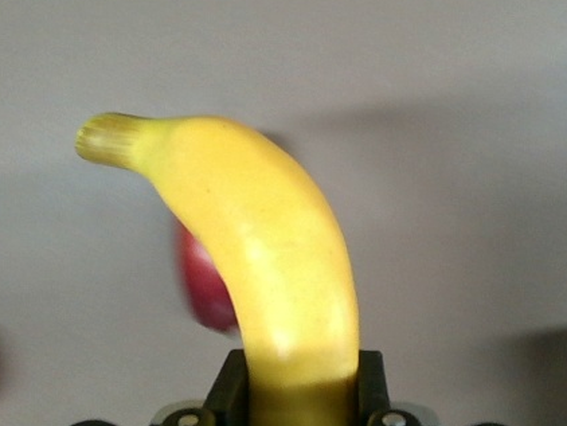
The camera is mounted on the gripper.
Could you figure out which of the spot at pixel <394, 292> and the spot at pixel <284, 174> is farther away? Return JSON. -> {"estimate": "spot at pixel <394, 292>"}
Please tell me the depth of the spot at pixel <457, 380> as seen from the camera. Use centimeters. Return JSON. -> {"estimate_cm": 35.3}
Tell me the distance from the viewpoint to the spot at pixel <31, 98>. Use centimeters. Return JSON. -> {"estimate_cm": 36.1}
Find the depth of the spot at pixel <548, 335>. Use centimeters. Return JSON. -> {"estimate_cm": 33.9}
